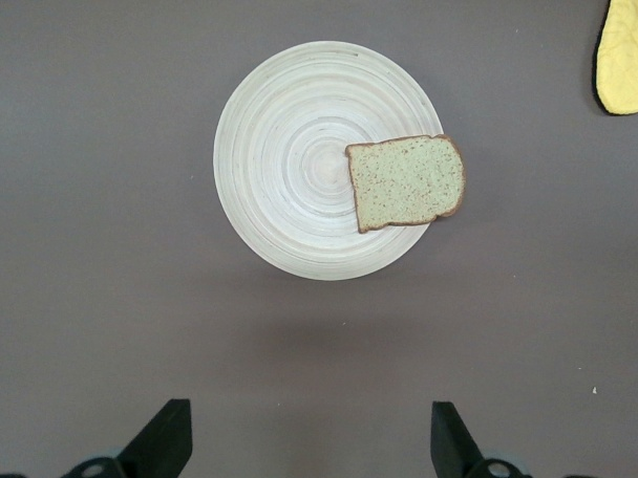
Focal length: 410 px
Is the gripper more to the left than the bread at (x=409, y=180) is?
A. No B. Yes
B.
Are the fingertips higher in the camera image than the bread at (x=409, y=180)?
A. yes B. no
B.
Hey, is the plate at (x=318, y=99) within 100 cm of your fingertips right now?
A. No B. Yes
B.
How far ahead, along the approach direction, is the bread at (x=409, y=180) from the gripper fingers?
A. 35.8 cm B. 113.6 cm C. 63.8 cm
A.
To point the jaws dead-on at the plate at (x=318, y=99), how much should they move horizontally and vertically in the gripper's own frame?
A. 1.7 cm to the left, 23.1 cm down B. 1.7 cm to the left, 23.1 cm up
B.
